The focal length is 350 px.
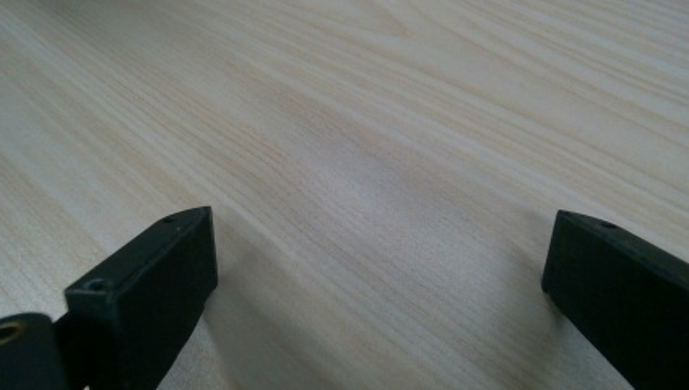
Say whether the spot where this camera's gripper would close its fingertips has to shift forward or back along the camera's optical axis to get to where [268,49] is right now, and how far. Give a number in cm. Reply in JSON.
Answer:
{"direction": "forward", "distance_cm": 2.9}

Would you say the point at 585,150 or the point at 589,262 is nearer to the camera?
the point at 589,262

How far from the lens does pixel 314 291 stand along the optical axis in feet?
0.320

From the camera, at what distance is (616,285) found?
65 mm

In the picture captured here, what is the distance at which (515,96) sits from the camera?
0.428 ft

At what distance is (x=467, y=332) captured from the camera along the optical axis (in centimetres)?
9.3

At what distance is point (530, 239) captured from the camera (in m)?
0.105

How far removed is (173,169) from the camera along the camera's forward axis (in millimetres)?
116

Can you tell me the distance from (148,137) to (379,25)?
10.1 centimetres

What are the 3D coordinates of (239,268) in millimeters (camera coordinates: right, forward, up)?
(-30, 100, -21)

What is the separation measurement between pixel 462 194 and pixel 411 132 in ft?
0.091

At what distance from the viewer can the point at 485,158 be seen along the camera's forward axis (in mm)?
118

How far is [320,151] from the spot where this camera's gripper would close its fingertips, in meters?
0.027

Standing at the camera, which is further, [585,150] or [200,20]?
[200,20]

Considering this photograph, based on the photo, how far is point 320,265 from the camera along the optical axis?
0.331ft

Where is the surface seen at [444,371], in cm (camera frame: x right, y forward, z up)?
(2.5, 8.8, -4.4)

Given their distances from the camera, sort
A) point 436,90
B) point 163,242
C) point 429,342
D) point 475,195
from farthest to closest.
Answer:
point 436,90 → point 475,195 → point 429,342 → point 163,242

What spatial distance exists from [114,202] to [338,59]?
0.309 feet

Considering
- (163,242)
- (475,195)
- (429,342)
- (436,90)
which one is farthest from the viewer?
(436,90)

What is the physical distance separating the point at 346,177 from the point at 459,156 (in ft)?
0.126

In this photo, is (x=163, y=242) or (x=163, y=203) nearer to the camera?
(x=163, y=242)

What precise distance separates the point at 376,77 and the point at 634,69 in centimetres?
10.1

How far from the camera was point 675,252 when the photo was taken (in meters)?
0.103

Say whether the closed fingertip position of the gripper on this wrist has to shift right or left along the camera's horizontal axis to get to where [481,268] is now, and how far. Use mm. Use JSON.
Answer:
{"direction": "right", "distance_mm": 30}

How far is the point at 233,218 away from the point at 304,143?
0.034 metres

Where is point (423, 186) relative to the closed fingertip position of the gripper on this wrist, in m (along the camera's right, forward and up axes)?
(0.017, 0.001, 0.009)

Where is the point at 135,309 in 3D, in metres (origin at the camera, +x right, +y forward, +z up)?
(-0.031, 0.053, -0.017)
